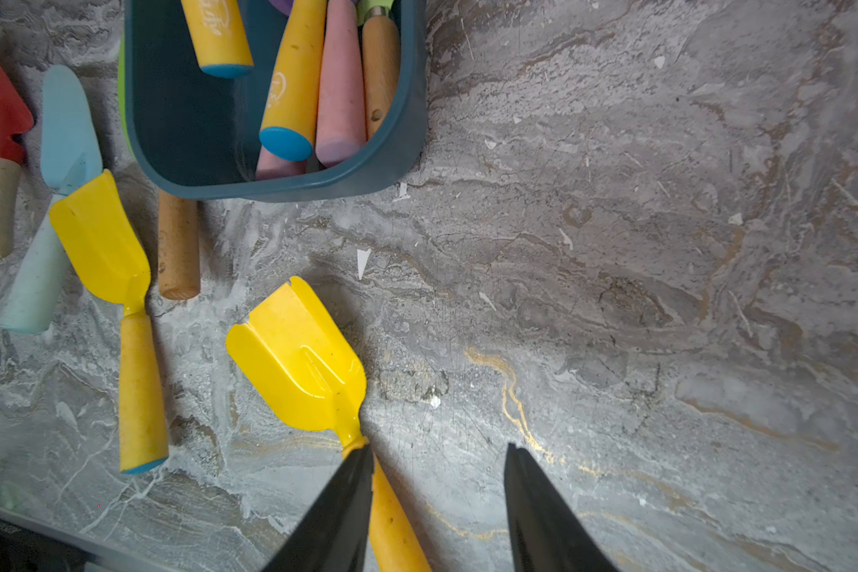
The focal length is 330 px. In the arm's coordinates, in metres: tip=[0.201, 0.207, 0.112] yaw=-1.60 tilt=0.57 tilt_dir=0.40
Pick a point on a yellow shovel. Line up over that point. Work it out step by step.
Yellow shovel: at (87, 216)
Where the gripper would land: (489, 379)
Offset right in the picture ≈ -0.300 m
Offset up in the picture ≈ 0.098 m
Picture right, in the arm's axes = (cos(yaw), sin(yaw)) = (cos(-1.60), sin(-1.60)) = (-0.029, -1.000)
Picture up, in the arm's axes = (-sin(yaw), cos(yaw)) = (1.000, -0.029)
Move = offset right * picture right + offset up * picture up = -0.300 * (-0.029, -1.000) + 0.098 * (1.000, -0.029) = (0.107, 0.297) m
Target = tip + move = (0.201, 0.207) + (0.107, 0.297) = (0.308, 0.504) m
Distance to move = sqrt(0.107^2 + 0.297^2) = 0.316 m
Already lined up (within 0.02 m)? 0.316 >= 0.02, so no
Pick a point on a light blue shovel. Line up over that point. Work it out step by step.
Light blue shovel: at (71, 159)
Where the gripper would land: (489, 379)
Offset right in the picture ≈ -0.341 m
Offset up in the picture ≈ 0.147 m
Picture right, in the arm's axes = (cos(yaw), sin(yaw)) = (cos(-1.60), sin(-1.60)) = (-0.029, -1.000)
Picture up, in the arm's axes = (-sin(yaw), cos(yaw)) = (1.000, -0.029)
Move = offset right * picture right + offset up * picture up = -0.341 * (-0.029, -1.000) + 0.147 * (1.000, -0.029) = (0.157, 0.337) m
Target = tip + move = (0.201, 0.207) + (0.157, 0.337) = (0.358, 0.544) m
Distance to move = sqrt(0.157^2 + 0.337^2) = 0.372 m
Already lined up (within 0.02 m)? 0.372 >= 0.02, so no
